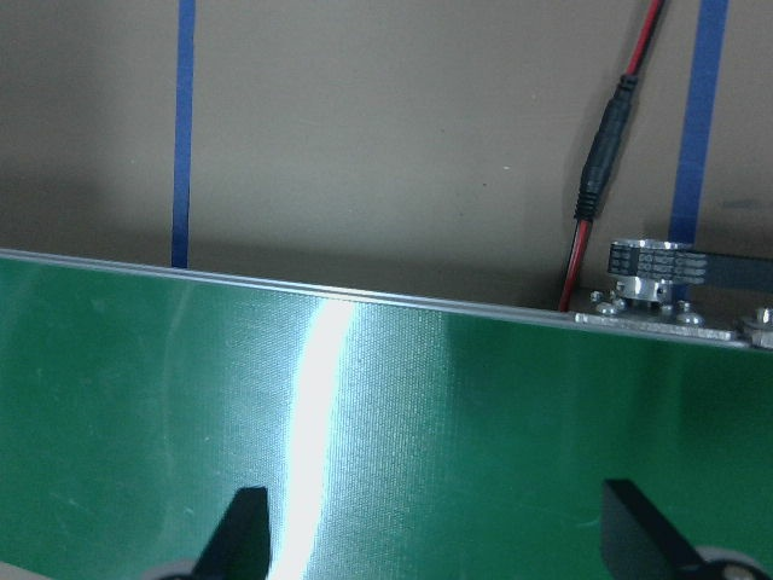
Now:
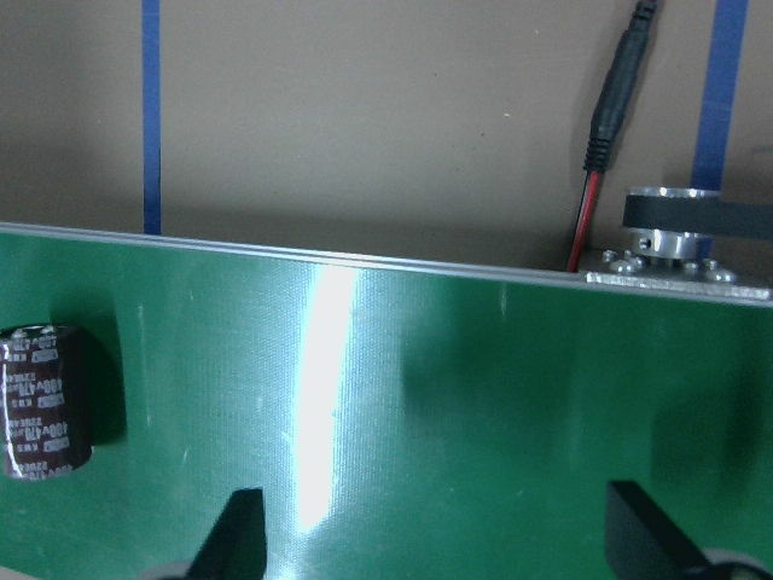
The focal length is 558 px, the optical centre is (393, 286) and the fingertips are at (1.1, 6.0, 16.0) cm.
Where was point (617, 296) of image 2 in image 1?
[601, 335]
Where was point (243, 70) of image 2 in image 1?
[269, 121]
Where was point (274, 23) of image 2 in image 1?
[299, 80]
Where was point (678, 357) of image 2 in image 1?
[653, 388]
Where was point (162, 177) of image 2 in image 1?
[190, 213]
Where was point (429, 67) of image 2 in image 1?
[437, 123]
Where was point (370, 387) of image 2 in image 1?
[366, 405]
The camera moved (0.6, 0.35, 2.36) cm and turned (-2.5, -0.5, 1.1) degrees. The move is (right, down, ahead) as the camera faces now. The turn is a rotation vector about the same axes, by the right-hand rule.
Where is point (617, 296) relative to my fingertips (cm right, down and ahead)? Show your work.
Same point in image 1: (601, 335)
Lens distortion: small, but there's too little parallax to triangulate reliably
Estimated depth ≈ 15.3 cm
Right of the camera = (x - centre x) × depth / focal length = (617 - 393) × 15.3 / 558 = 6.1 cm
Down from the camera = (y - centre y) × depth / focal length = (296 - 286) × 15.3 / 558 = 0.3 cm
From the fingertips = (right, down, depth) - fingertips = (6.1, 0.3, 15.3) - (1.1, 6.0, 16.0) = (5.0, -5.7, -0.7) cm
Between the fingers? no
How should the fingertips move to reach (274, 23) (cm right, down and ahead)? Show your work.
Same point in image 1: (299, 80)
Lens distortion: small
Without the rotation = (299, 80) rotated by (2.5, 0.5, -1.1) degrees = (298, 54)
Disparity in y = 54 - 23 = 31 px
Pixels from centre = 54 - 286 = -232 px
Depth = (focal length × move down - pixels from centre × move ahead) / disparity = (558 × 0.35 - (-232) × 2.36) / 31 = (195.3 - (-547.52)) / 31 = 742.82 / 31 = 24.0 cm
Right of the camera = (x - centre x) × depth / focal length = (274 - 393) × 24.0 / 558 = -5.1 cm
Down from the camera = (y - centre y) × depth / focal length = (23 - 286) × 24.0 / 558 = -11.3 cm
From the fingertips = (right, down, depth) - fingertips = (-5.1, -11.3, 24.0) - (1.1, 6.0, 16.0) = (-6.2, -17.3, 8.0) cm
Between the fingers? no
